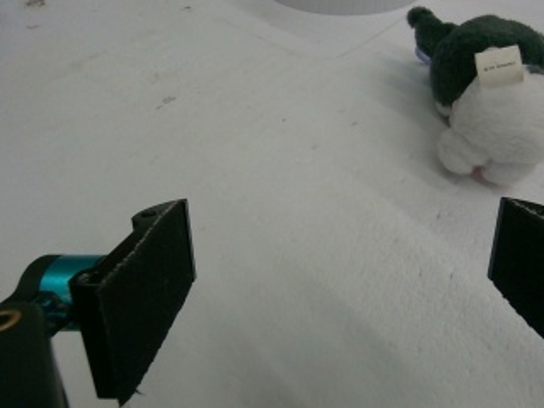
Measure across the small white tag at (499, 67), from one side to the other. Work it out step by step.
True span ≈ 1.5 cm
Edges: (496, 50), (502, 84)
Span in pixels = √((502 − 496)² + (84 − 50)²) = 35 px
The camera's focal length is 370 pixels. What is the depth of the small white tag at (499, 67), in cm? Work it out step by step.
Depth = focal length × true span / span in pixels = 370 × 1.5 / 35 = 15.9 cm
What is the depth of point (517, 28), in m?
0.195
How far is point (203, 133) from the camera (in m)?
0.227
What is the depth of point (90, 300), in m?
0.062
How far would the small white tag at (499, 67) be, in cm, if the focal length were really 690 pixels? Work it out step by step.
Depth = focal length × true span / span in pixels = 690 × 1.5 / 35 = 29.6 cm
